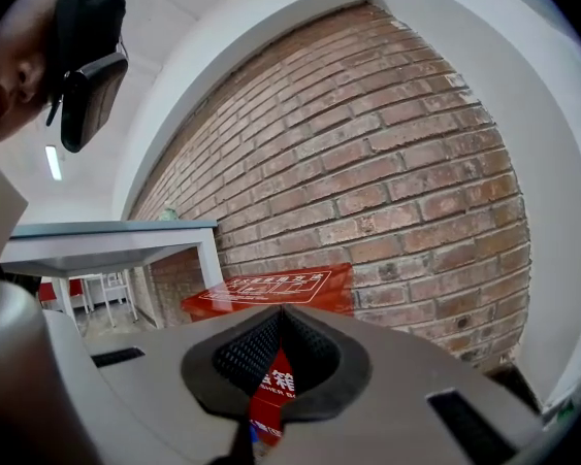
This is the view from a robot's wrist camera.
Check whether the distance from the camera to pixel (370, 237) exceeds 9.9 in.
yes
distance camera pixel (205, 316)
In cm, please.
25.2 cm
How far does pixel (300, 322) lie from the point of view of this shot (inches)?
3.5 in
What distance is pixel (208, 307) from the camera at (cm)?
25.1 cm
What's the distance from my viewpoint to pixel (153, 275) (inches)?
41.3 in
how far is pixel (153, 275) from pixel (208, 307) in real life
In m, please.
1.333 m
